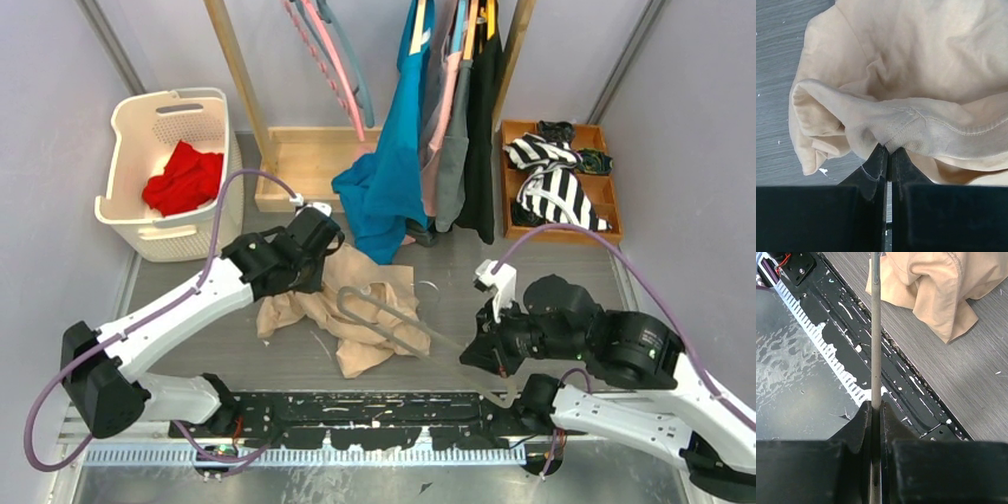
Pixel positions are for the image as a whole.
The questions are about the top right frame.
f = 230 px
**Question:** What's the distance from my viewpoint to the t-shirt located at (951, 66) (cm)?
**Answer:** Estimated at 20.4 cm.

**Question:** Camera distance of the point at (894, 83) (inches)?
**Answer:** The point at (894, 83) sits about 9.1 in away.

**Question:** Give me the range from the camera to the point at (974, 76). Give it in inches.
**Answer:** 7.9 in.

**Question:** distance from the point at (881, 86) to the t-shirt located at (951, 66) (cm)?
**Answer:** It comes to 7.5 cm.

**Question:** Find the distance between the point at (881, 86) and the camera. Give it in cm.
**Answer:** It's about 24.3 cm away.

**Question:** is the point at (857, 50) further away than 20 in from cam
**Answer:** No.

